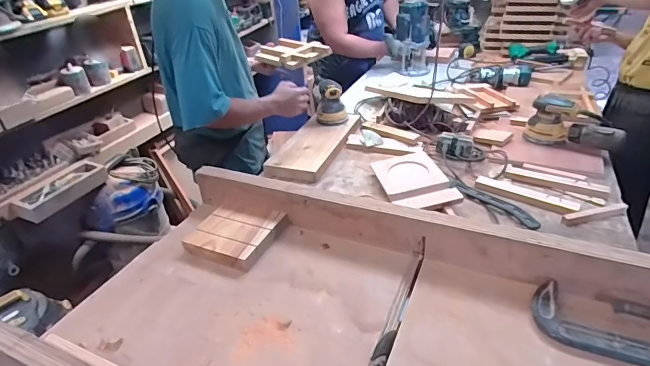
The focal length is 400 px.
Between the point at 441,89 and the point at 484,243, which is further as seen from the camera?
the point at 441,89

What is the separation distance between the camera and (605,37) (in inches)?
58.14

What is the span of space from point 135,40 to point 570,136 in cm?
173.0

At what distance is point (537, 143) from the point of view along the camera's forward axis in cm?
124.6

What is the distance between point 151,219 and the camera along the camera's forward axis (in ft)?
5.88

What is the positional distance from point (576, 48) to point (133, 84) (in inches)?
81.88

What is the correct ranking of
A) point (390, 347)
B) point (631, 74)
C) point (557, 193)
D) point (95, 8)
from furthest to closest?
point (95, 8), point (631, 74), point (557, 193), point (390, 347)

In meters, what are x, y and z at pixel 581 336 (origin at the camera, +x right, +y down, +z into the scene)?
(0.409, 0.245, 0.638)

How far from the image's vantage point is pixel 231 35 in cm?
118.5

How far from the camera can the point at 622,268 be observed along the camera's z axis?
2.211 feet

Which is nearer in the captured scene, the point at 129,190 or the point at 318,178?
the point at 318,178

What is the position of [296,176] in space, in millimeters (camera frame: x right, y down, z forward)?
(-83, -20, 1178)

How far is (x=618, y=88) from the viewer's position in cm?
147.3

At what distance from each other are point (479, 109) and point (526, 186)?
421mm

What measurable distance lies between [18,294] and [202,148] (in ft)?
2.91

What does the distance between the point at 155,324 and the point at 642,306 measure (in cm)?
85.1

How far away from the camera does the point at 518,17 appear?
6.635 feet

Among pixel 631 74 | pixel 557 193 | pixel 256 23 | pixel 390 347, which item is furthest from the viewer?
pixel 256 23

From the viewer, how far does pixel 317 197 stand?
88.6cm

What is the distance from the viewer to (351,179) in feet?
3.87

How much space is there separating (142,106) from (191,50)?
114.1cm

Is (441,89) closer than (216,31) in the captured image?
No

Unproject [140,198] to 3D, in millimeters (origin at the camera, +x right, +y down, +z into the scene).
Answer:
(-790, 65, 1711)
